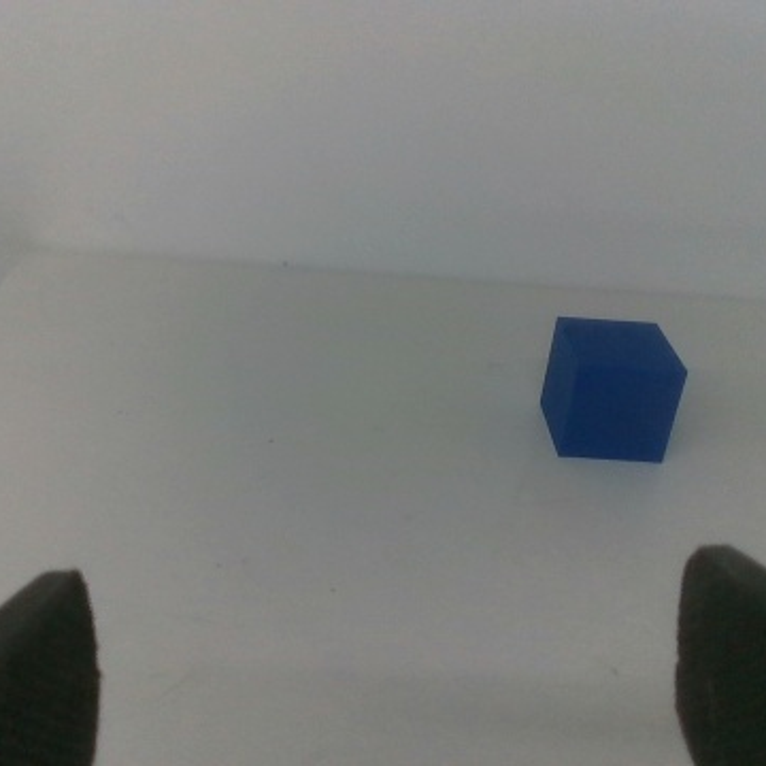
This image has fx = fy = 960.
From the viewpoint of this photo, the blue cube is seventeen inches away.
